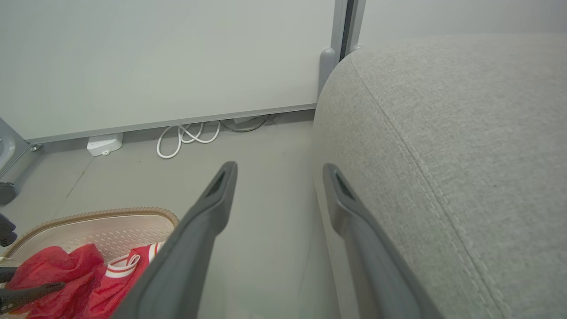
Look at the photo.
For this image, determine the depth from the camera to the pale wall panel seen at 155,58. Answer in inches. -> 20.1 in
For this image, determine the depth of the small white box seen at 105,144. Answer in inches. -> 26.1 in
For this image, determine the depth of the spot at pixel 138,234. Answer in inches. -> 14.8 in
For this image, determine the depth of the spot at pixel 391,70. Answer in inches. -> 9.3 in
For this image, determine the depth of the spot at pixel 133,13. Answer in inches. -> 17.3 in
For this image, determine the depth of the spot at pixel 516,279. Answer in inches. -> 3.8 in
